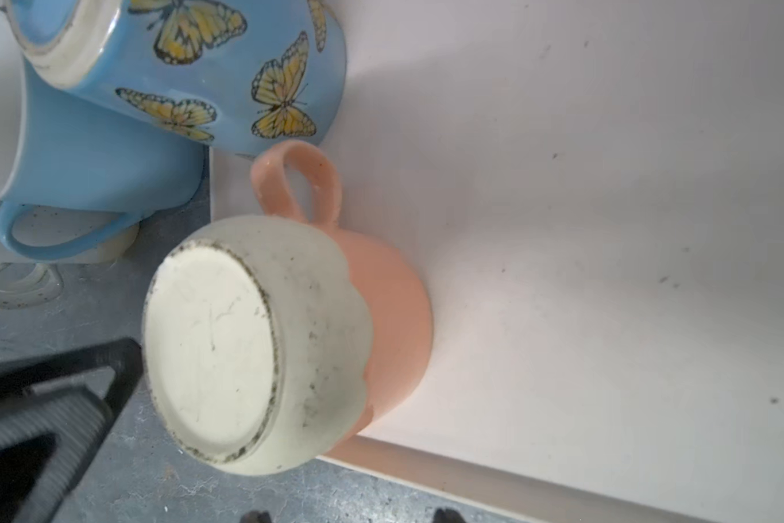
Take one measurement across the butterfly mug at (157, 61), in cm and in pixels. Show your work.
Actual size: about 12.7 cm
Endpoints: (29, 61), (345, 61)
Apparent size = 345 - 29 = 316 px
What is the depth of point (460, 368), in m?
0.174
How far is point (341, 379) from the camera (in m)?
0.125
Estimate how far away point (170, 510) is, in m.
0.307
